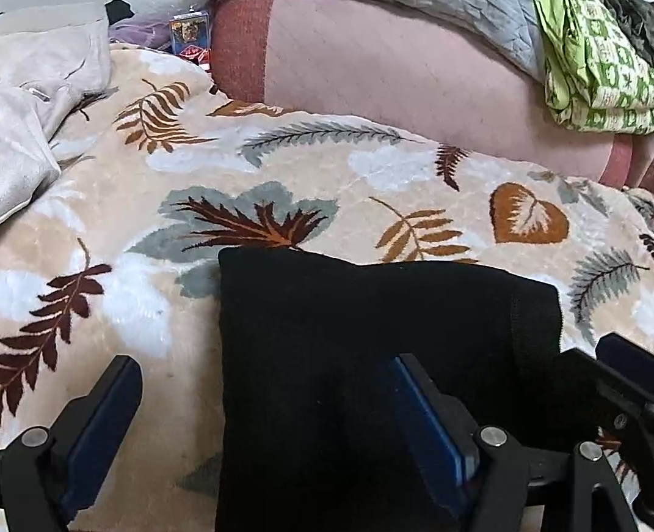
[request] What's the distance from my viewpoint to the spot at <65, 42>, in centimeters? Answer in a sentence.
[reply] The spot at <65, 42> sits 41.5 cm from the camera.
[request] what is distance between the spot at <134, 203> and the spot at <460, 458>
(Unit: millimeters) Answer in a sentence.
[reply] The spot at <134, 203> and the spot at <460, 458> are 293 mm apart.
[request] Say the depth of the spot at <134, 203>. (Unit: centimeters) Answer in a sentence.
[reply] The estimated depth of the spot at <134, 203> from the camera is 27.6 cm.
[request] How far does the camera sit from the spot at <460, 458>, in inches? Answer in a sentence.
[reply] Relative to the camera, the spot at <460, 458> sits at a depth of 2.8 in.
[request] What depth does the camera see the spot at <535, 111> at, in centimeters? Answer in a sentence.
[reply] Along the camera's viewing axis, the spot at <535, 111> is 49.3 cm out.
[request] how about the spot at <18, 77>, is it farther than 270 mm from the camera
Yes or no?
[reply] yes
